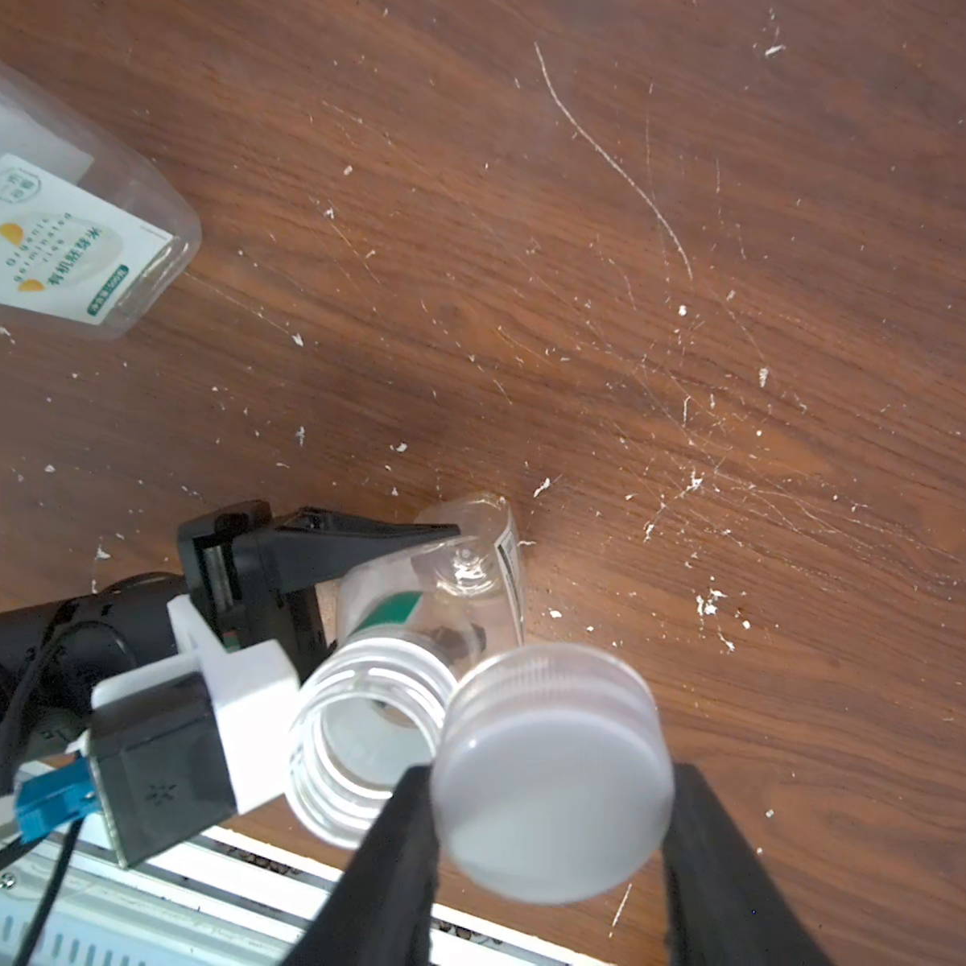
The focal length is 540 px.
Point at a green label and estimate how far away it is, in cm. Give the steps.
Pixel: (121, 270)
Opposite edges: (88, 314), (126, 265)
Span in pixels = sqrt((126 - 88)^2 + (314 - 265)^2) = 62 px
Actual span ≈ 3.0 cm
Depth = focal length * actual span / span in pixels = 540 * 3.0 / 62 = 26.1 cm
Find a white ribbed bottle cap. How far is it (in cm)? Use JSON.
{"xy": [551, 773], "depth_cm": 8.6}
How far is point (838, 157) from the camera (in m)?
0.307
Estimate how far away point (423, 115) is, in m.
0.296
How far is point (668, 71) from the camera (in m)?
0.301
